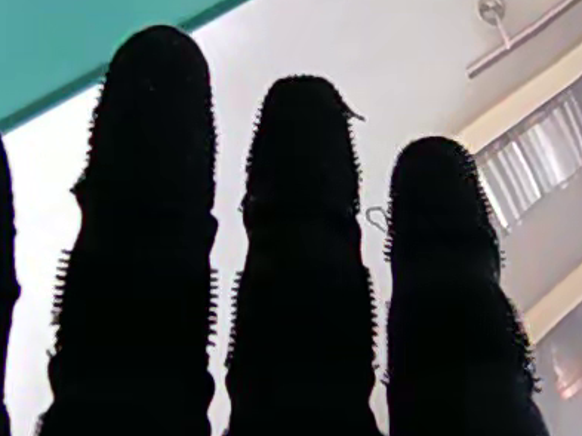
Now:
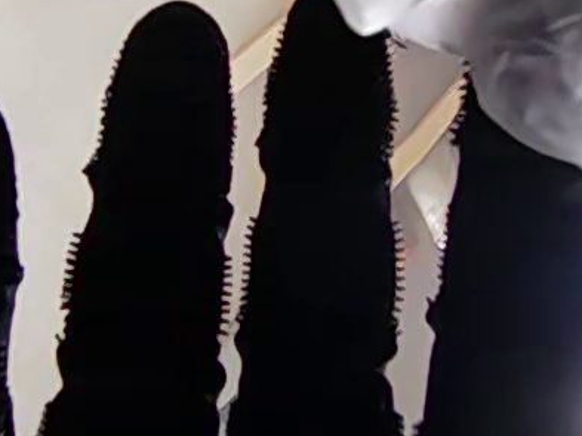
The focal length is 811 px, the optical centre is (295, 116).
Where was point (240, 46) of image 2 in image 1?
hidden
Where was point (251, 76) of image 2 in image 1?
hidden
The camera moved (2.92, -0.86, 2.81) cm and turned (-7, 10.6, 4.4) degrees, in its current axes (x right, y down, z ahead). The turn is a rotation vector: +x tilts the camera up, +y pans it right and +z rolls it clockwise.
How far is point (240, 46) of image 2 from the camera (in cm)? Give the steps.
In image 1: hidden, so can't triangulate
Depth by eye ≈ 73.9 cm
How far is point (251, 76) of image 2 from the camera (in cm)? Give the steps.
In image 1: hidden, so can't triangulate
Depth by eye ≈ 74.5 cm
